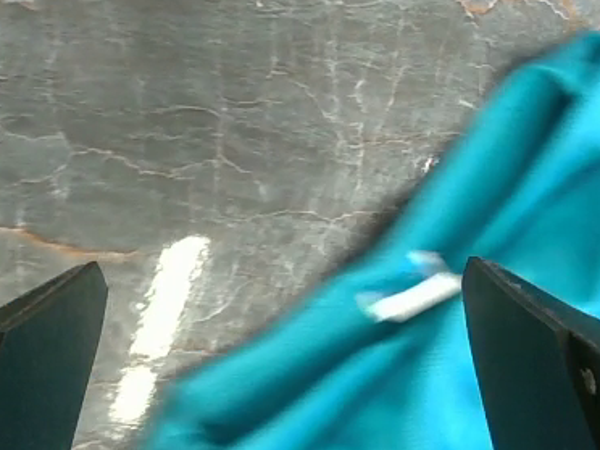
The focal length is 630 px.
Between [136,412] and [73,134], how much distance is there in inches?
3.53

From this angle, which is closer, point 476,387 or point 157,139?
point 157,139

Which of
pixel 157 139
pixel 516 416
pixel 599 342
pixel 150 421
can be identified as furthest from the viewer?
pixel 150 421

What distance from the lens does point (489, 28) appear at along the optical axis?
0.20 metres

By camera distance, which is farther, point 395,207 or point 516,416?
point 395,207

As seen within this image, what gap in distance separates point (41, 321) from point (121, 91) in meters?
0.08

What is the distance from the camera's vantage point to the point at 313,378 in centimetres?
21.5

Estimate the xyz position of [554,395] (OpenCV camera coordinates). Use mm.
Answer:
(39, 27, 100)

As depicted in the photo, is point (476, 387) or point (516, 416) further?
point (476, 387)

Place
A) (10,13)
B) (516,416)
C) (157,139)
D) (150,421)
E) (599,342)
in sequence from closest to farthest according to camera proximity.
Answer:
1. (599,342)
2. (516,416)
3. (10,13)
4. (157,139)
5. (150,421)

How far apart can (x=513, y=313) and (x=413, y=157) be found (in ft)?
0.32

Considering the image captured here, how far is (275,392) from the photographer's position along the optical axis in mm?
212

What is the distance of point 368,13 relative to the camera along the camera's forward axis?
18.6cm

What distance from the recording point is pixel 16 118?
161 mm

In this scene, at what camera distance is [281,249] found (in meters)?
0.20

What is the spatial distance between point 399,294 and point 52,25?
0.14m

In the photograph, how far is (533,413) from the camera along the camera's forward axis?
10.8 centimetres

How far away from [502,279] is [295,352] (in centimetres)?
9.9

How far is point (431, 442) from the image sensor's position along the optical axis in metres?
0.21

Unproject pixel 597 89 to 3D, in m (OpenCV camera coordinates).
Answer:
(0.099, -0.045, 0.209)

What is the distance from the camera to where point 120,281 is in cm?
18.5

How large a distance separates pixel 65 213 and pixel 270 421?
95 mm

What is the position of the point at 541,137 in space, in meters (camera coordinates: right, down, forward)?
(0.083, -0.030, 0.216)
